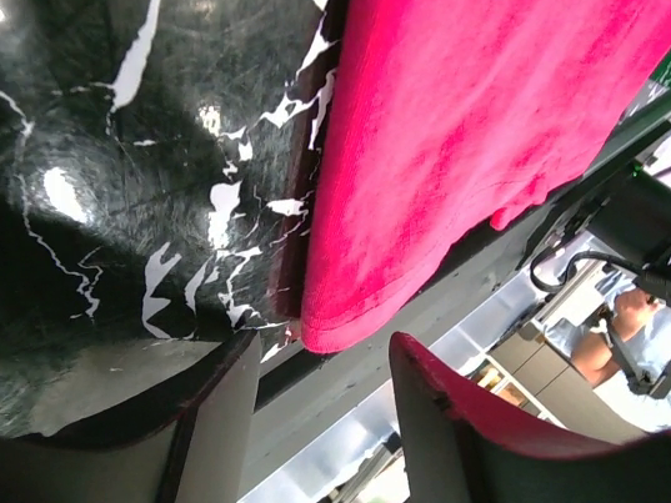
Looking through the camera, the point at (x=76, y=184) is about 7.3 cm away.
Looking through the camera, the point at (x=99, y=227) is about 8.1 cm away.
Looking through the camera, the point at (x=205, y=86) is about 7.7 cm away.
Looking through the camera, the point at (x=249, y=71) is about 8.1 cm away.
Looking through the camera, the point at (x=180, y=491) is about 7.4 cm away.
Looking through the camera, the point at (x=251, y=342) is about 13.7 cm away.
